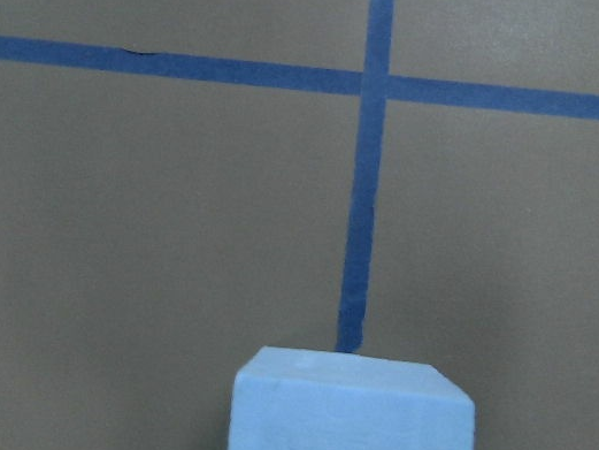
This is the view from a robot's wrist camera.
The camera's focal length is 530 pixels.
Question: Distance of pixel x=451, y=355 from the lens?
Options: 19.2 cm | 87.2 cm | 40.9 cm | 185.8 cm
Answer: 19.2 cm

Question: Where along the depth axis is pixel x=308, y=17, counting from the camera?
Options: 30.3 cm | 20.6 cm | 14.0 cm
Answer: 20.6 cm

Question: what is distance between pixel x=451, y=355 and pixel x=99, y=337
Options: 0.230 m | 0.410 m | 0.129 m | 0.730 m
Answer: 0.129 m

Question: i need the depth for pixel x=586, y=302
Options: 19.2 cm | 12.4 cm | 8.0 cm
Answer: 19.2 cm

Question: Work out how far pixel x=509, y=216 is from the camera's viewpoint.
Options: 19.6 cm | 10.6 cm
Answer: 19.6 cm

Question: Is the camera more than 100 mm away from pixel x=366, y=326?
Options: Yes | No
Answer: Yes

